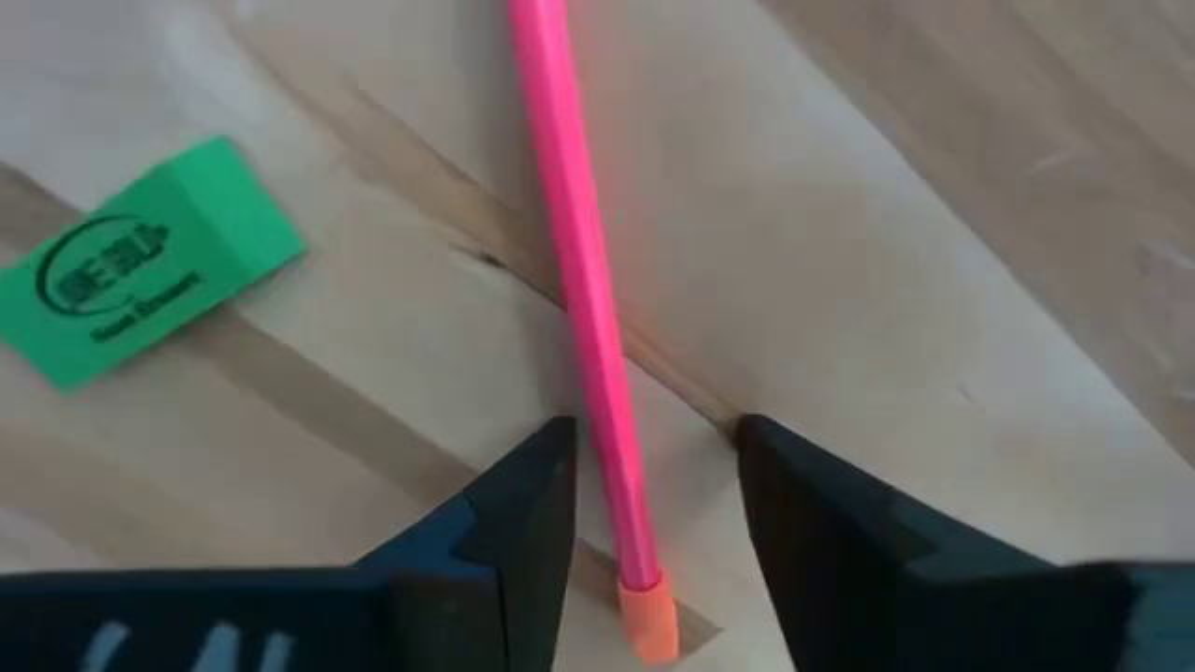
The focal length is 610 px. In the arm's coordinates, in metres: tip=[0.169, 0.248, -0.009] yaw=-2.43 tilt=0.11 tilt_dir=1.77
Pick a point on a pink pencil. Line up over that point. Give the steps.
Pink pencil: pixel (583, 318)
Where the gripper would land: (667, 438)
Error right in the picture: about -0.015 m
Error up in the picture: about 0.025 m
Picture right, in the arm's axes = (cos(yaw), sin(yaw)) = (cos(-2.43), sin(-2.43)) = (-0.757, -0.653)
Picture up, in the arm's axes = (-sin(yaw), cos(yaw)) = (0.653, -0.757)
Move = error right * picture right + error up * picture up = -0.015 * (-0.757, -0.653) + 0.025 * (0.653, -0.757) = (0.028, -0.009) m
Goal = tip + move = (0.169, 0.248) + (0.028, -0.009) = (0.197, 0.239) m
Length of the move = sqrt(0.028^2 + (-0.009)^2) = 0.029 m
Lined up before moving (within 0.02 m)? 0.029 >= 0.02, so no
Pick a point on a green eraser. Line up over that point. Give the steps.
Green eraser: pixel (150, 262)
Where the gripper would land: (667, 438)
Error right in the picture: about -0.080 m
Error up in the picture: about 0.034 m
Picture right, in the arm's axes = (cos(yaw), sin(yaw)) = (cos(-2.43), sin(-2.43)) = (-0.757, -0.653)
Picture up, in the arm's axes = (-sin(yaw), cos(yaw)) = (0.653, -0.757)
Move = error right * picture right + error up * picture up = -0.080 * (-0.757, -0.653) + 0.034 * (0.653, -0.757) = (0.083, 0.027) m
Goal = tip + move = (0.169, 0.248) + (0.083, 0.027) = (0.252, 0.275) m
Length of the move = sqrt(0.083^2 + 0.027^2) = 0.087 m
Lined up before moving (within 0.02 m)? 0.087 >= 0.02, so no
